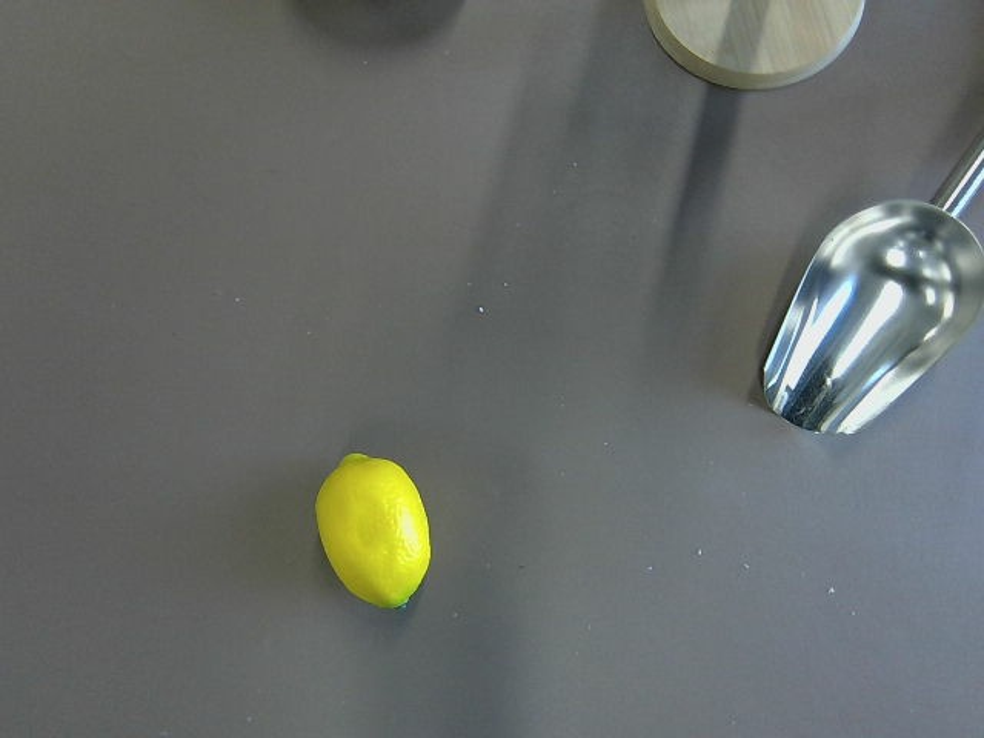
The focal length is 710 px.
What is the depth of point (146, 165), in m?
0.51
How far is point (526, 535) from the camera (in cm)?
45.0
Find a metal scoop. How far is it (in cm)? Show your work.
Location: (889, 292)
Edge pixels: (835, 228), (953, 345)
Span in the image = √((953 - 835)² + (345 - 228)²) = 166 px
Actual span ≈ 9.7 cm
Distance = focal length · actual span / span in the image = 710 · 9.7 / 166 = 41.5 cm
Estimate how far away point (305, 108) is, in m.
0.51
